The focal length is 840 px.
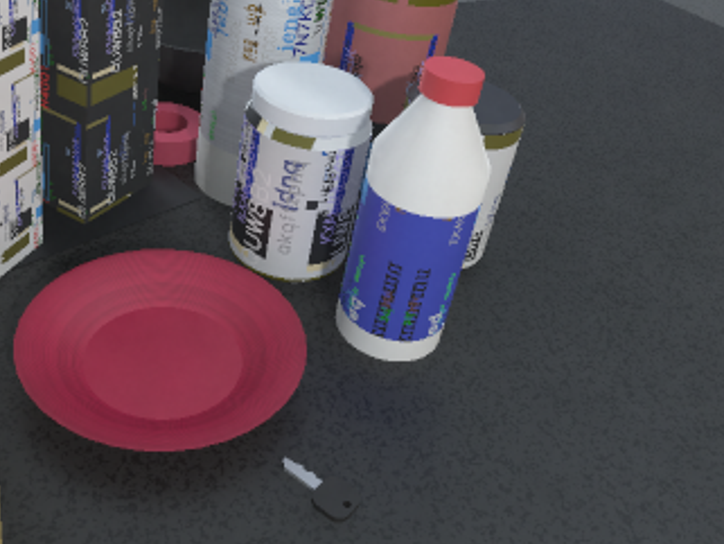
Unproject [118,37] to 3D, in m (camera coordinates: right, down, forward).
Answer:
(-0.138, -0.134, 0.465)

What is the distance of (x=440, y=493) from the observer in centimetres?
41.3

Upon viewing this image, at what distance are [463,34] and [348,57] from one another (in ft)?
1.261

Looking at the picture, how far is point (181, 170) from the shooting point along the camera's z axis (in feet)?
1.928

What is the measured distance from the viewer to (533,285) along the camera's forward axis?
558 millimetres

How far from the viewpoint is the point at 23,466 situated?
0.380 m

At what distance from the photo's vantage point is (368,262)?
1.465 ft

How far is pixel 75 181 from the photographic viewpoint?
50.2cm

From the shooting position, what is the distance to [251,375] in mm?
437

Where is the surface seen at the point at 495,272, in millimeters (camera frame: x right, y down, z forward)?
(88, -1, 562)

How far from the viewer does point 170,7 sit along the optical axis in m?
0.737

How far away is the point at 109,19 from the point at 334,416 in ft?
0.810
